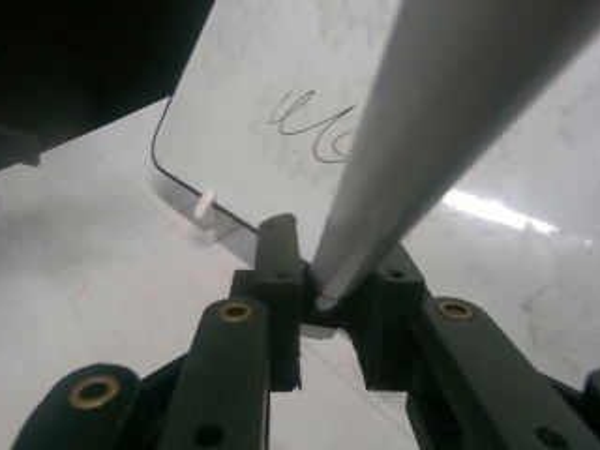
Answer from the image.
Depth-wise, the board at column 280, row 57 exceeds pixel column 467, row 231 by 0.101 metres.
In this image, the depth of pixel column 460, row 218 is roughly 0.183 metres.
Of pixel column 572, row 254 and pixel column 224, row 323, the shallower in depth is pixel column 224, row 323.
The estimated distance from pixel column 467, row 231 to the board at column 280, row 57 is 0.178 metres.
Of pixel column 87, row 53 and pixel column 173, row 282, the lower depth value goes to pixel column 173, row 282.
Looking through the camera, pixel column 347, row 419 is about 0.190 metres away.
